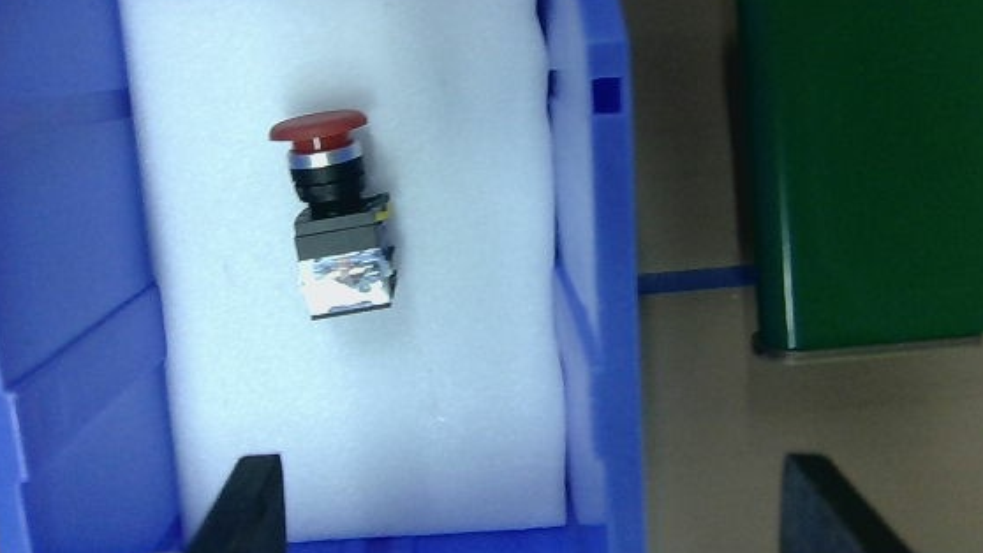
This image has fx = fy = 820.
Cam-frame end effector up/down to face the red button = Up
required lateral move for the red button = Left
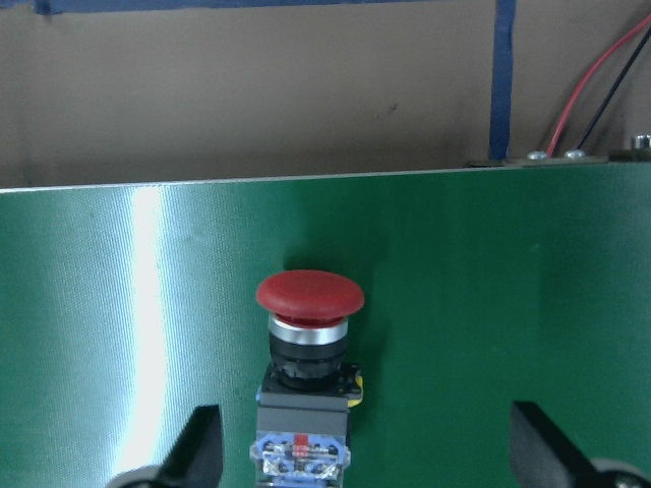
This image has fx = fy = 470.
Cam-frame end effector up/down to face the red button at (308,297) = Up
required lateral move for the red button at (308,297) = Left
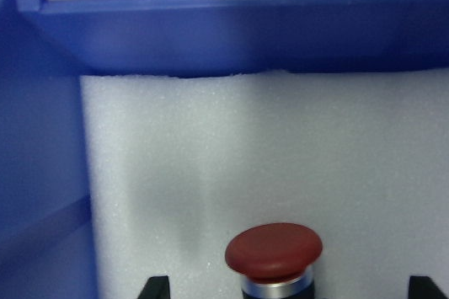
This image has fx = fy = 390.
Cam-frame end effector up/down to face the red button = Up
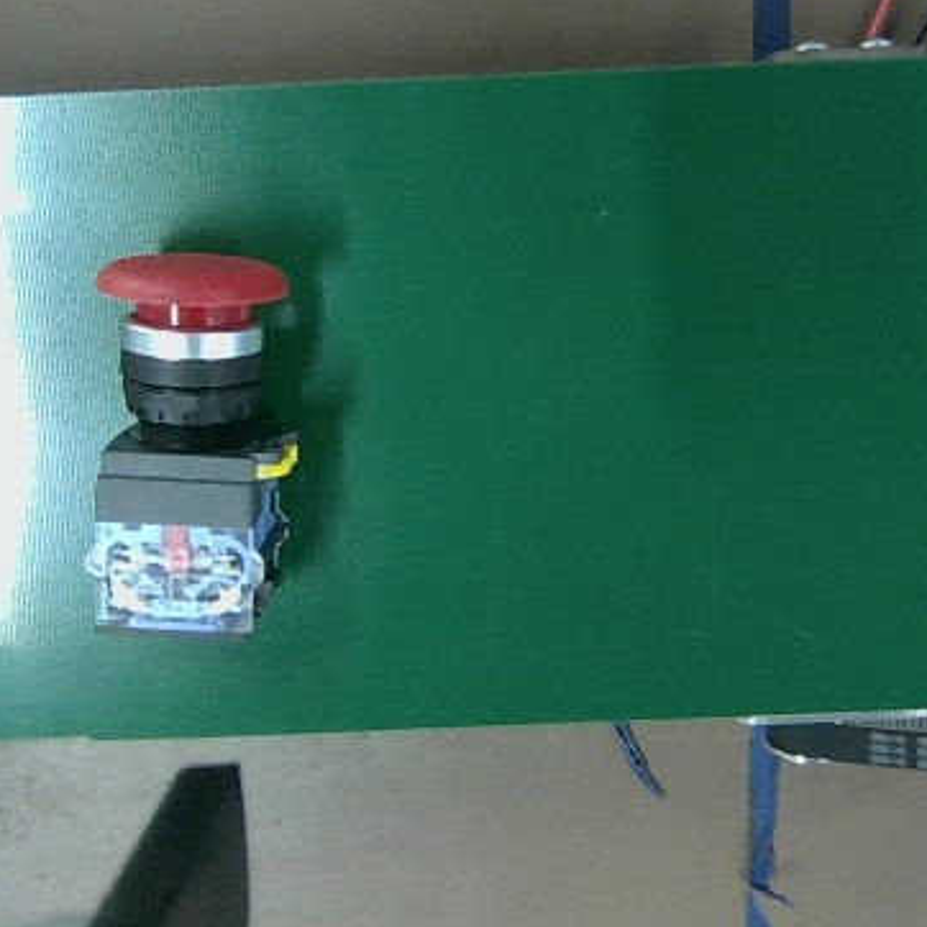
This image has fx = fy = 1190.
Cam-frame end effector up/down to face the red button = Up
